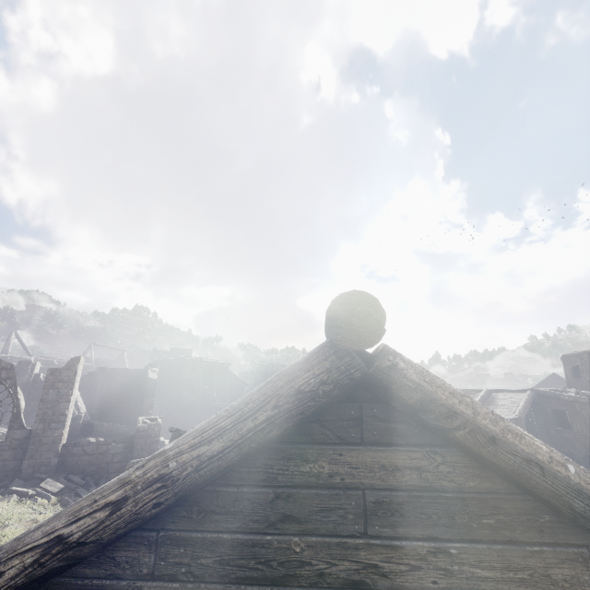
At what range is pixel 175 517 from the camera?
2154 mm

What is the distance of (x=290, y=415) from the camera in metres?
2.10

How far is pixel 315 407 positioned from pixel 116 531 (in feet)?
5.31

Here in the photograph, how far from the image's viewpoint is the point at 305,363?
7.13ft

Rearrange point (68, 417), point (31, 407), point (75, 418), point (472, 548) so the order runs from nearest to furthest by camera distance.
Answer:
1. point (472, 548)
2. point (68, 417)
3. point (75, 418)
4. point (31, 407)

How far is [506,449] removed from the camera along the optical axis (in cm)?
202

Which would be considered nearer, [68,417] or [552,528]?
[552,528]

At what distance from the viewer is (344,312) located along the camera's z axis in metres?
2.14

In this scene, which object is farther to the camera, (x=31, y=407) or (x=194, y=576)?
(x=31, y=407)

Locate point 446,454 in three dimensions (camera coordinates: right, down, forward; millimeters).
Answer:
(1112, 1167, 2164)

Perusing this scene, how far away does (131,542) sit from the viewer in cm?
213

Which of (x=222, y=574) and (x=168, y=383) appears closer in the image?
(x=222, y=574)

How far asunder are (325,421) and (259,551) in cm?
99

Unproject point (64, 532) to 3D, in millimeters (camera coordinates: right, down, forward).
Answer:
(-1604, 1649, 2049)

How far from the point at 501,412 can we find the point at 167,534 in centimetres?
2013

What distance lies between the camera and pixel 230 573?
2.06 m

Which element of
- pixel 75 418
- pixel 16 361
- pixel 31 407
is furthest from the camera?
pixel 16 361

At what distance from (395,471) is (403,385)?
0.64m

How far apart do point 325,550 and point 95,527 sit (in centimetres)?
160

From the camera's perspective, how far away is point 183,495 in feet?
6.91

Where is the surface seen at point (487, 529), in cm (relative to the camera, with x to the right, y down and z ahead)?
(133, 163, 205)

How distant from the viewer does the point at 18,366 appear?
25922mm

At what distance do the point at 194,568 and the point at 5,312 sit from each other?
9691 cm
